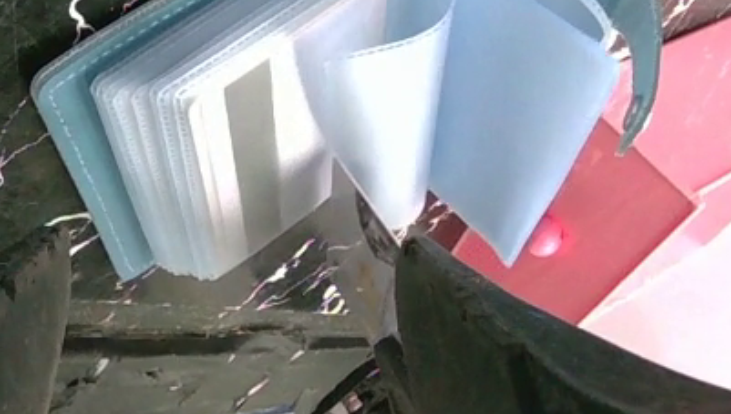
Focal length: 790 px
### between the spot at pixel <17, 197> and the spot at pixel <159, 394> which is further from camera
spot at pixel <159, 394>

### Which is the far one, the spot at pixel <11, 283> or the spot at pixel <163, 358>?
spot at pixel <163, 358>

### How far from the camera would you say the spot at pixel <471, 81> is? Answer in mm.
196

### Find which of the spot at pixel <405, 290> and the spot at pixel <571, 354> lies farther from the camera.
spot at pixel <405, 290>

